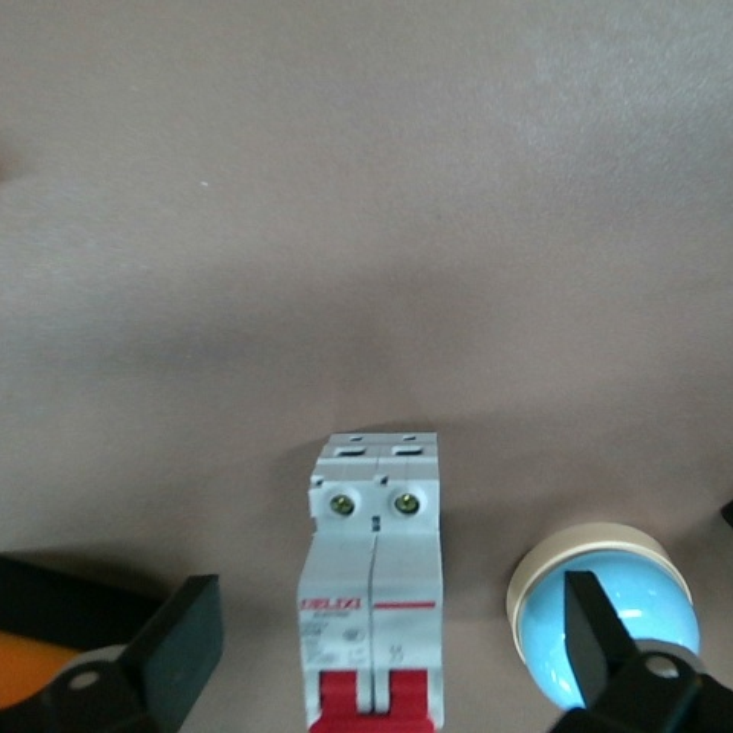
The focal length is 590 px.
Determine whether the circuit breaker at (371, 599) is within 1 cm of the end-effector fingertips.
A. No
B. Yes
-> A
